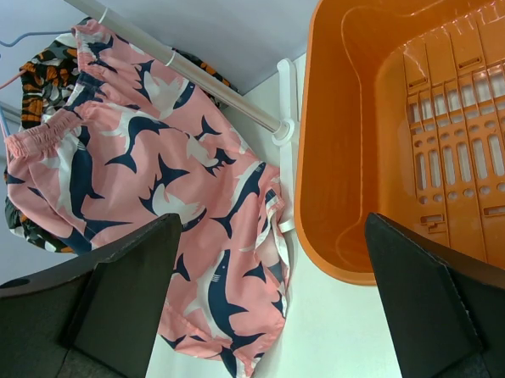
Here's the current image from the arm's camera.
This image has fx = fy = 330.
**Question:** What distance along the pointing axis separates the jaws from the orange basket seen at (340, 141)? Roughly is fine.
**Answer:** Approx. 20 centimetres

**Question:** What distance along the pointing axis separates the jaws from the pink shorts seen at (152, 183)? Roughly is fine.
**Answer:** Approx. 22 centimetres

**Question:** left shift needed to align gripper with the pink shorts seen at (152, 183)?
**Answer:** Yes

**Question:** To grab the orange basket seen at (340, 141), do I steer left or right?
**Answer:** Right

